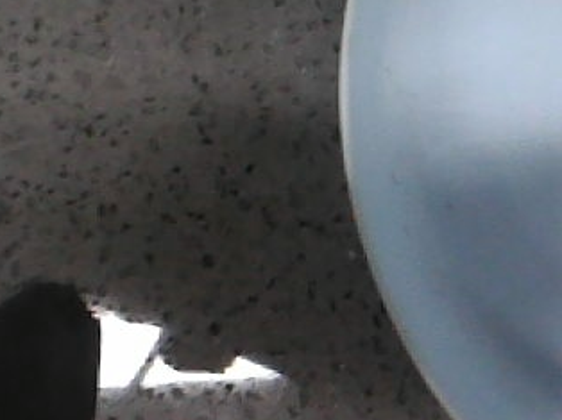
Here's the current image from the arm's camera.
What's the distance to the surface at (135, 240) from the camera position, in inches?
About 7.0 in
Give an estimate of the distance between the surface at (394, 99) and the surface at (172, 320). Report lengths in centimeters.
About 6.2 cm
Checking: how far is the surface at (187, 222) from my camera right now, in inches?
About 7.0 in
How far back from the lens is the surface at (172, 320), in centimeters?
About 17.9 cm
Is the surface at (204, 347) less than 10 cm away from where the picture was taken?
No
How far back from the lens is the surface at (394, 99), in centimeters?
About 16.2 cm
